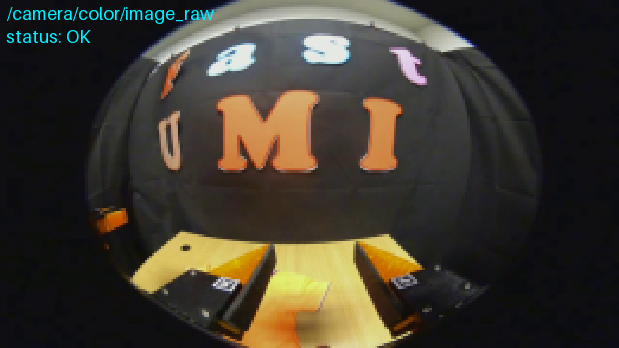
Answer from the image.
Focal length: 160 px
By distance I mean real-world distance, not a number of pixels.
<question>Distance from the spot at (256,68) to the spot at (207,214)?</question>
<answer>28.1 inches</answer>
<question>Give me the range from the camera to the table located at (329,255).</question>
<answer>20.4 inches</answer>
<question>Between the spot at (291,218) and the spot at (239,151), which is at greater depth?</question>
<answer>the spot at (291,218)</answer>
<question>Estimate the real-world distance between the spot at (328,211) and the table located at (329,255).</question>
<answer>8.0 inches</answer>
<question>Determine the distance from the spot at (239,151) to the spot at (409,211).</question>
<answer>30.2 inches</answer>
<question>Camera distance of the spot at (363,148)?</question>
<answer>20.1 inches</answer>
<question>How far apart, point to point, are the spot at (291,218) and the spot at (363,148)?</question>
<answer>15.6 inches</answer>
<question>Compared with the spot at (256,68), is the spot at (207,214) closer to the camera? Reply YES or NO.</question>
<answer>NO</answer>
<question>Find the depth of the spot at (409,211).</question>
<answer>23.5 inches</answer>
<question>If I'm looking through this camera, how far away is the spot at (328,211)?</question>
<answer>22.4 inches</answer>
